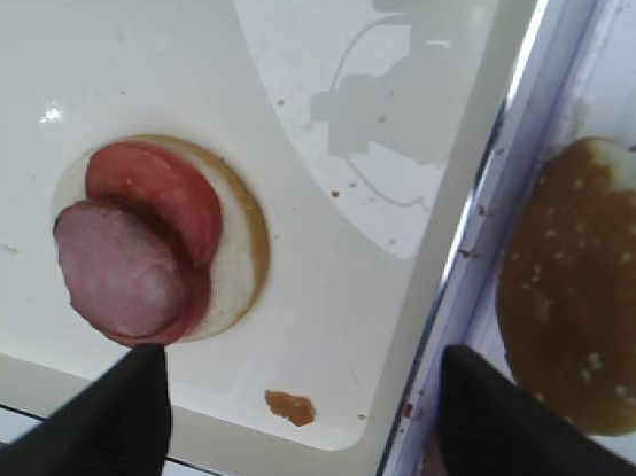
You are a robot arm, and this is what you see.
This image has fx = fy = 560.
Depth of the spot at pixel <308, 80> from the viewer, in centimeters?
Roughly 21cm from the viewpoint.
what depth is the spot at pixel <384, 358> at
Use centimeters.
Estimated at 25cm.
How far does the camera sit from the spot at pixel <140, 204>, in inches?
Looks like 8in.
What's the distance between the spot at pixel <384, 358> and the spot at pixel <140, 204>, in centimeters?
roughly 12cm
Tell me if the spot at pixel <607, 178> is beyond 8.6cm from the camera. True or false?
true
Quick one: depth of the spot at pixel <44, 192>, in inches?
I'd say 10in.
